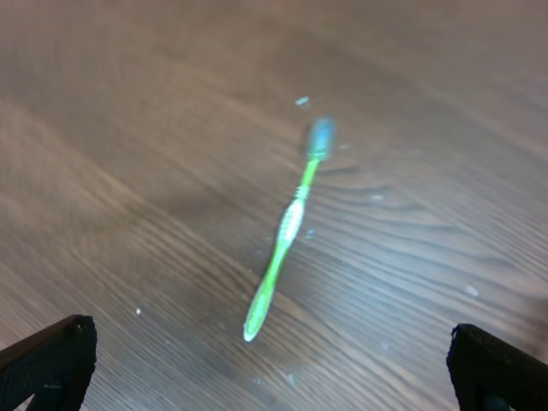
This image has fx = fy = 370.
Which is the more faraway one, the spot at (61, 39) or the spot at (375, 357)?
the spot at (61, 39)
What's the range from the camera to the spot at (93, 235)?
310 mm
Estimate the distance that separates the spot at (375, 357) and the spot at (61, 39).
392 mm
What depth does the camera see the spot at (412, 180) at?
311 mm
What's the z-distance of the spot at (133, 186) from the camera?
315 mm
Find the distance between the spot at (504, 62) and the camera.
325 mm
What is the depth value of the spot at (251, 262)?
303 mm
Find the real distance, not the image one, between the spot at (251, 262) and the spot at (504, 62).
281 mm
